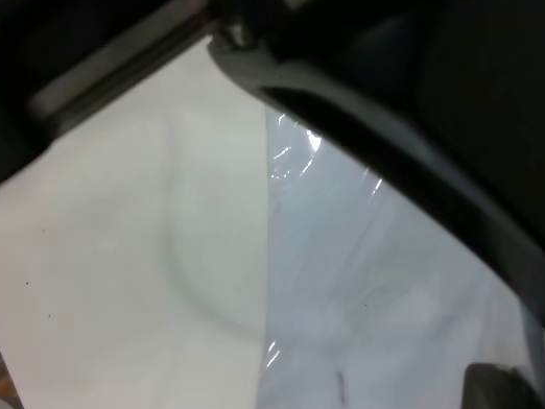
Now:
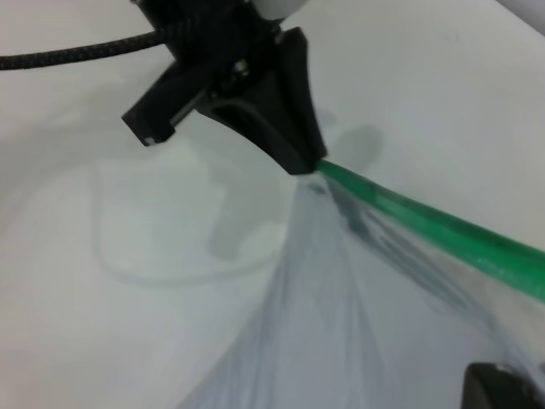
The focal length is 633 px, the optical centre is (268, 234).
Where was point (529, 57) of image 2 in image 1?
out of view
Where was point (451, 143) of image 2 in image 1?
out of view
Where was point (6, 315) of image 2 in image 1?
[104, 135]
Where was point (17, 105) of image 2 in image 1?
out of view
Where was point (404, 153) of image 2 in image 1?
out of view
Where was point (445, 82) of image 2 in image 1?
out of view
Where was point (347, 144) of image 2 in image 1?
out of view
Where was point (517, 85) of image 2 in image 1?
out of view
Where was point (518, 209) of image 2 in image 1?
out of view
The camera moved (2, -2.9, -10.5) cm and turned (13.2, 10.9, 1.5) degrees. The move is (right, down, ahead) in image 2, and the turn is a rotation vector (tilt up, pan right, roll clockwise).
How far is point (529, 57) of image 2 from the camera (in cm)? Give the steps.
Match in image 1: out of view, so can't triangulate
Estimated depth ≈ 50.9 cm
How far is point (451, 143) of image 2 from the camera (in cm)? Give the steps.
Match in image 1: out of view, so can't triangulate
Estimated depth ≈ 48.1 cm
